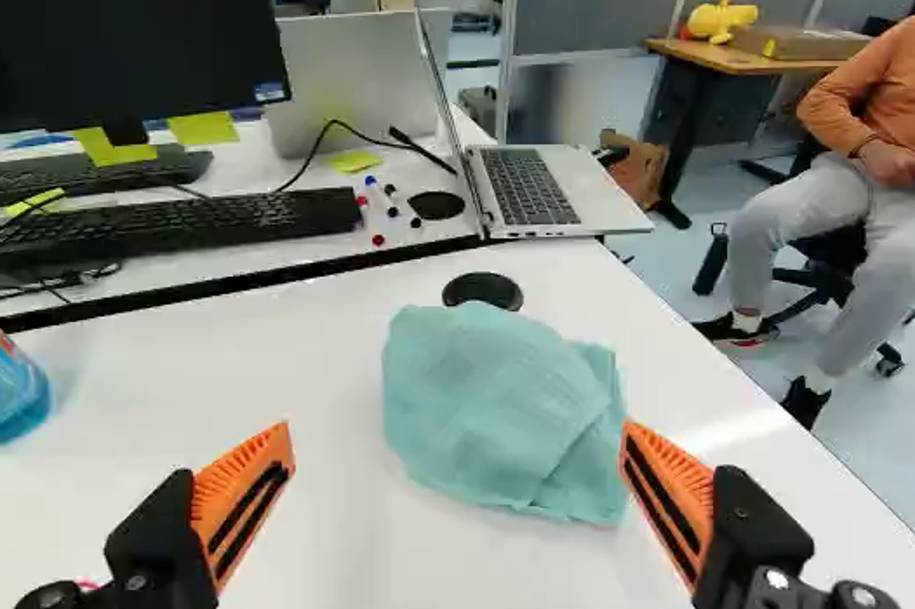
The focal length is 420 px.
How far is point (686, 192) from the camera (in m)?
2.378
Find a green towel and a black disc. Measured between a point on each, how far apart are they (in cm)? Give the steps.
Green towel: pixel (496, 404), depth ~ 31.2 cm
Black disc: pixel (482, 289), depth ~ 47.3 cm
Difference in the image plane ~ 10.5 cm
Depth difference = 47.3 - 31.2 = 16.1 cm
Total distance = sqrt(difference in the image plane**2 + depth difference**2) = sqrt(10.5**2 + 16.1**2) = 19.2 cm
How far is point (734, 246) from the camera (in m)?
1.276
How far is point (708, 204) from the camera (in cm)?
228.4
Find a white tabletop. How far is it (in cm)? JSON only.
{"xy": [298, 554], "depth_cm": 27.1}
